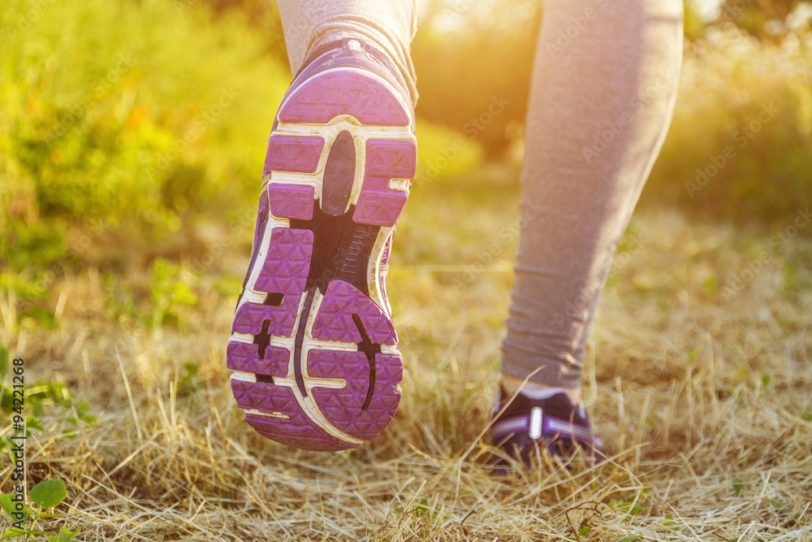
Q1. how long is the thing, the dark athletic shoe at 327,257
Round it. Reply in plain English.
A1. From one end to the other, the dark athletic shoe at 327,257 is roughly 25 cm.

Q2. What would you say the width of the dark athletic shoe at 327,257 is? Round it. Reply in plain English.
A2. To fit around the dark athletic shoe at 327,257, the fingers should spread 8 cm.

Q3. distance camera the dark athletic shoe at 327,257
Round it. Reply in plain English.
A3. The photo places the dark athletic shoe at 327,257 at a depth of 60 cm.

